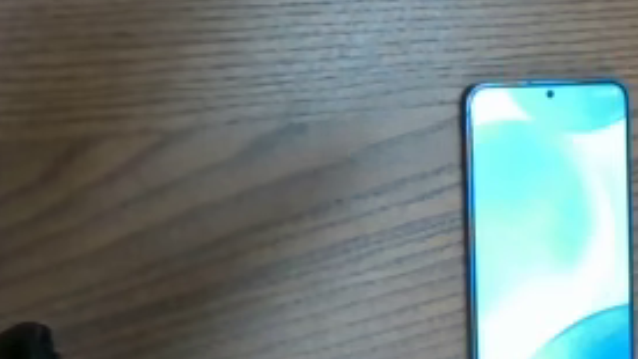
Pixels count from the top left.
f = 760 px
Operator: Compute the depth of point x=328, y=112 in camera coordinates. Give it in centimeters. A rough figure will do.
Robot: 32cm
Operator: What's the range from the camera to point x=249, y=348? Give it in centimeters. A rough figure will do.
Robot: 32cm
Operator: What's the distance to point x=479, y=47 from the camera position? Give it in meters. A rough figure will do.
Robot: 0.32m
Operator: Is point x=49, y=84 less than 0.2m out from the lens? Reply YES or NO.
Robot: NO
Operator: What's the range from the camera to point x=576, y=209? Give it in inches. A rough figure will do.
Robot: 13in
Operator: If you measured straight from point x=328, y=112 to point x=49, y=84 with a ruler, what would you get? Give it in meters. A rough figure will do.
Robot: 0.11m
